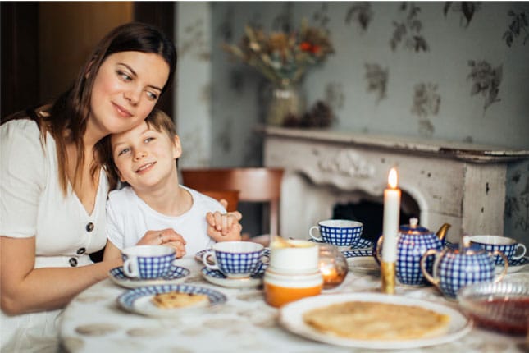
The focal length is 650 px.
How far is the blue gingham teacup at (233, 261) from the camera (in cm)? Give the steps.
Opposite edges: (201, 259), (263, 259)
True size ≈ 12.8 cm
Size in pixels = 263 - 201 = 62 px
Distance = focal length · true size / size in pixels = 650 · 12.8 / 62 = 134.2 cm
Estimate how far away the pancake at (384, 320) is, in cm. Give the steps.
Opposite edges: (303, 318), (448, 323)
True size ≈ 24.1 cm
Size in pixels = √((448 - 303)² + (323 - 318)²) = 145 px
Distance = focal length · true size / size in pixels = 650 · 24.1 / 145 = 108.0 cm
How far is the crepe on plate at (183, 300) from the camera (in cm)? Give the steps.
Opposite edges: (151, 302), (208, 297)
True size ≈ 10.4 cm
Size in pixels = √((208 - 151)² + (302 - 297)²) = 57 px
Distance = focal length · true size / size in pixels = 650 · 10.4 / 57 = 118.6 cm
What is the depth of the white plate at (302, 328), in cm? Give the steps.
Opposite edges: (279, 322), (470, 322)
True size ≈ 32.3 cm
Size in pixels = 470 - 279 = 191 px
Distance = focal length · true size / size in pixels = 650 · 32.3 / 191 = 109.9 cm
